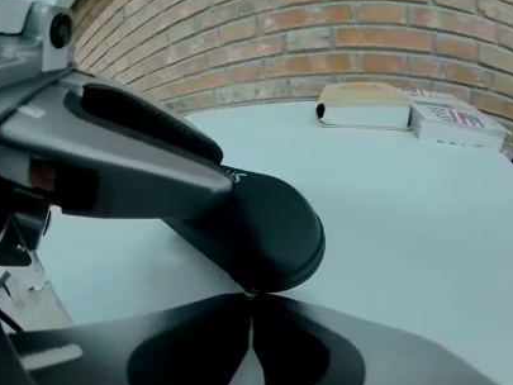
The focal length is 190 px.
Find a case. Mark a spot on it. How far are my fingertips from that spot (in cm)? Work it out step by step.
Where the fingertips would meet: pixel (242, 292), depth ~ 10.7 cm
Case: pixel (266, 229), depth ~ 9.4 cm
Forward = object depth - fingertip depth = 9.4 - 10.7 = -1.3 cm
Right of the fingertips ~ 1.3 cm
Down from the fingertips ~ -3.9 cm
Distance = sqrt(forward**2 + right**2 + down**2) = sqrt((-1.3)**2 + 1.3**2 + (-3.9)**2) = 4.3 cm
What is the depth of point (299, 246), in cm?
9.2
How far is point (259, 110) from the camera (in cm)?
47.8
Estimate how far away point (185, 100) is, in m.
0.621
